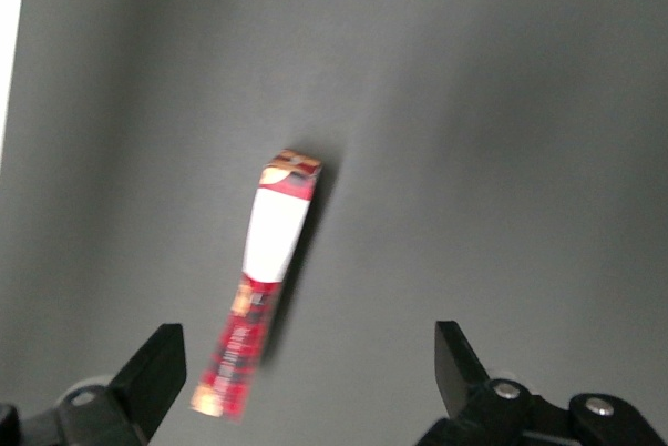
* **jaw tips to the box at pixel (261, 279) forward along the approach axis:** 7.6 inches.
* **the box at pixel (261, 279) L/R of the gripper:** Left.
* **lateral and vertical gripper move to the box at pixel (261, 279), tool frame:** 2.0 inches left, 2.3 inches down.
